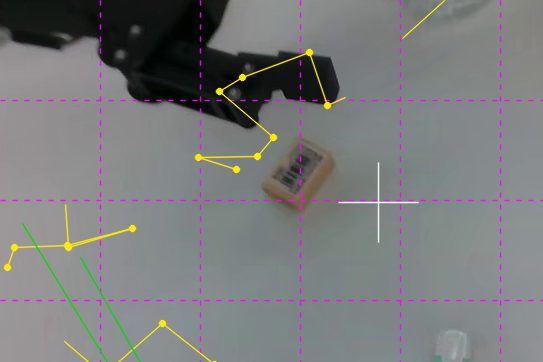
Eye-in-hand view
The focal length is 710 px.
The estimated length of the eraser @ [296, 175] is 3.4 cm.
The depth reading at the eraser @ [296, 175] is 34.2 cm.
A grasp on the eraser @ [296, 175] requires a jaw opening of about 2.3 cm.
